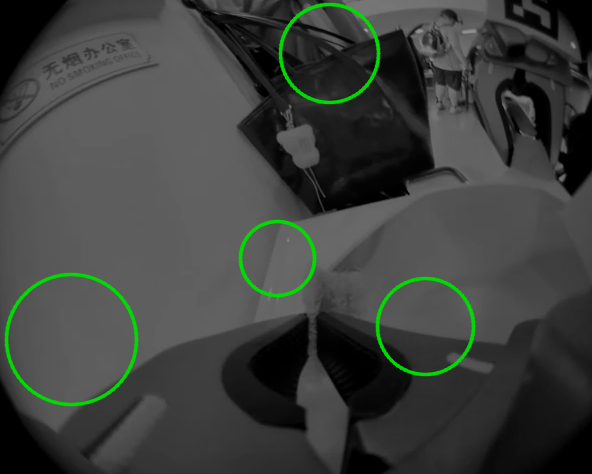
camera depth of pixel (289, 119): 23.8 cm
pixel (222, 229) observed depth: 20.7 cm
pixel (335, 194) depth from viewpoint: 31.8 cm
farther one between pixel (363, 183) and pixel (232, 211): pixel (363, 183)
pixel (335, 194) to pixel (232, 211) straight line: 21.4 cm
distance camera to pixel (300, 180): 32.1 cm
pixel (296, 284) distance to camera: 19.7 cm
